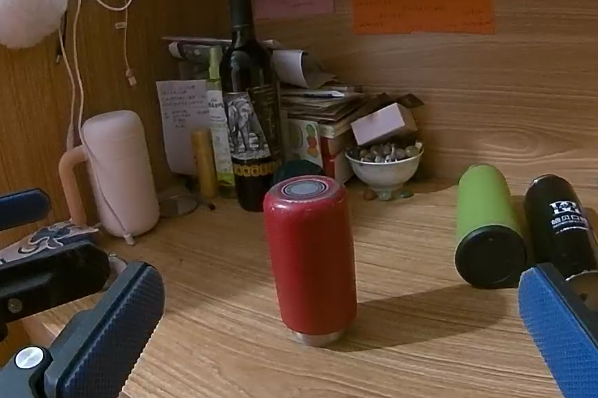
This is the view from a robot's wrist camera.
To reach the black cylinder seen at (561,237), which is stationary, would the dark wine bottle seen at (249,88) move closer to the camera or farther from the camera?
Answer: closer
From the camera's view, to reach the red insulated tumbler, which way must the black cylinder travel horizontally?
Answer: left
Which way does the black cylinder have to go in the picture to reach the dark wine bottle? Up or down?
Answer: up
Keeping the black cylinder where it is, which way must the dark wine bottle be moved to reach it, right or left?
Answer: right
